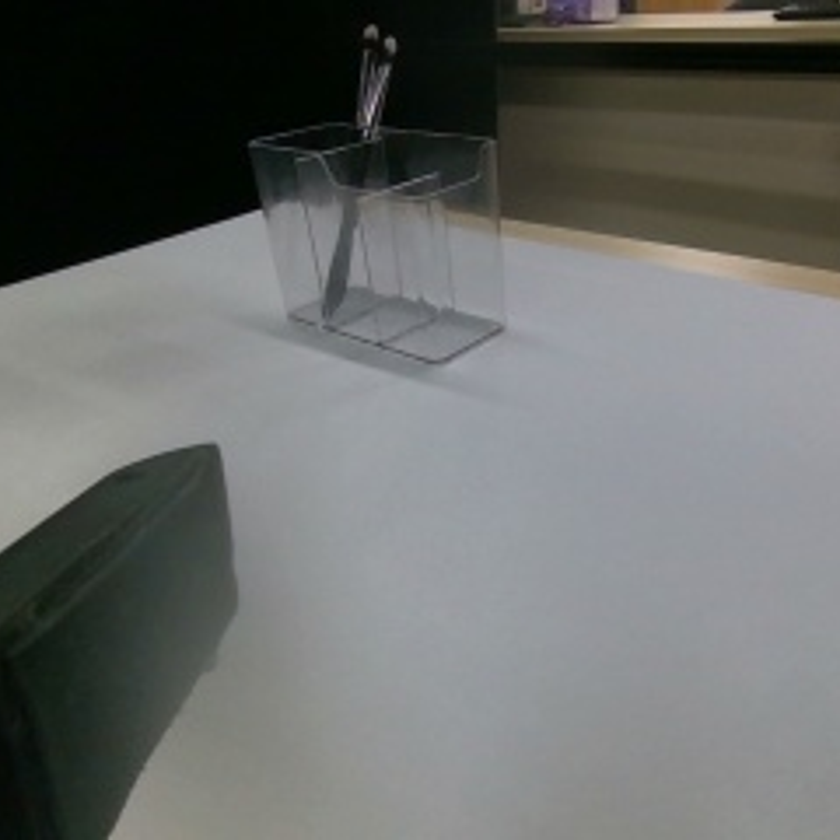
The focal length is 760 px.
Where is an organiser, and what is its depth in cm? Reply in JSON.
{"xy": [379, 239], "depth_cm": 36.5}
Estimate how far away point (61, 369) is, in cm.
40.4
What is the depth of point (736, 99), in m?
1.451
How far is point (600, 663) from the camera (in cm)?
21.5
